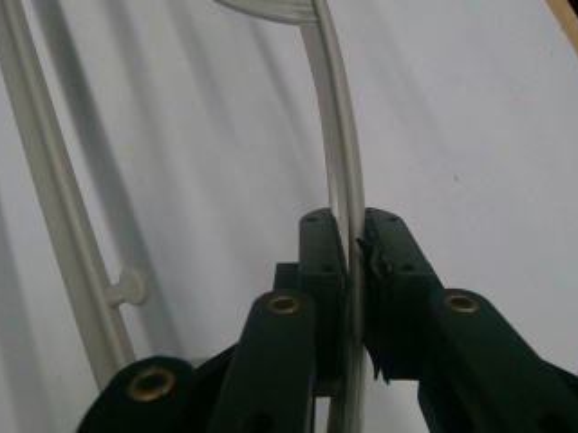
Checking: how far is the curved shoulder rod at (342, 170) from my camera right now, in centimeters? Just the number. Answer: 9.6
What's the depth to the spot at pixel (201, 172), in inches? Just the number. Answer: 7.4
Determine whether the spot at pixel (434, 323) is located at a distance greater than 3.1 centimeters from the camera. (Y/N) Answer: Y
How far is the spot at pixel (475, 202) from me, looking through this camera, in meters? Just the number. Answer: 0.246
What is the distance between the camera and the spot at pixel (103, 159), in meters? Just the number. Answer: 0.174
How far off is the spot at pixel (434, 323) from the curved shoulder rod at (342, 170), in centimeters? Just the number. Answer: 4.4
